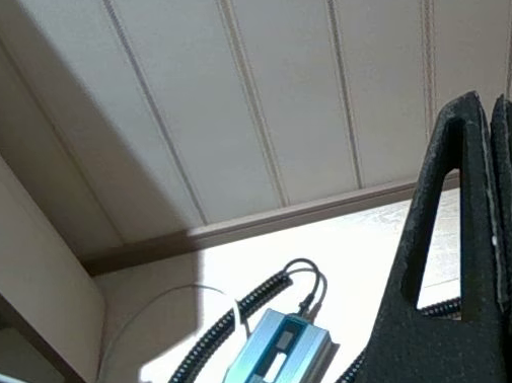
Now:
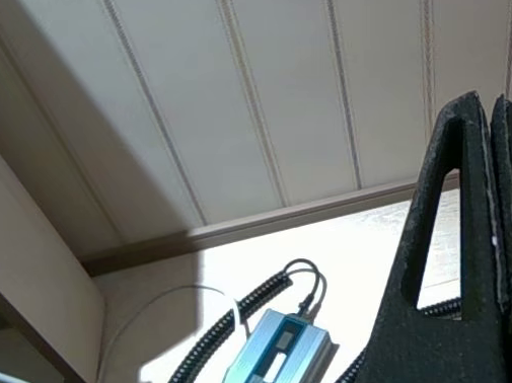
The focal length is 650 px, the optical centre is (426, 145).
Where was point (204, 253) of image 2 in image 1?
[204, 253]
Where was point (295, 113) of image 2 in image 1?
[295, 113]
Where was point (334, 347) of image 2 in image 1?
[334, 346]
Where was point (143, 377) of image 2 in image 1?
[143, 377]
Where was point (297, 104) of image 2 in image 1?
[297, 104]
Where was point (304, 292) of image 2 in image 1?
[305, 291]
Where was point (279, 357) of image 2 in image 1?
[279, 357]
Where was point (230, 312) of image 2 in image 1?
[231, 312]
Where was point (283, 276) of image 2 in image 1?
[283, 275]
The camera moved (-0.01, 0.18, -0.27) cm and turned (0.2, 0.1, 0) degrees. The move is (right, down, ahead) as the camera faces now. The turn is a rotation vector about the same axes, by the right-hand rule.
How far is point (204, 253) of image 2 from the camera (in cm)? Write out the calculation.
Match in image 1: (204, 253)
Lens distortion: small
Without the rotation = (204, 253) rotated by (-0.2, -0.1, 0) degrees = (203, 255)
Disparity in y = 255 - 253 = 2 px, too small to triangulate
Depth ≈ 95.6 cm
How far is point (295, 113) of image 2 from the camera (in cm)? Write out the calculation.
Match in image 1: (295, 113)
Lens distortion: small
Without the rotation = (295, 113) rotated by (-0.2, -0.1, 0) degrees = (294, 115)
Disparity in y = 115 - 113 = 2 px, too small to triangulate
Depth ≈ 85.6 cm
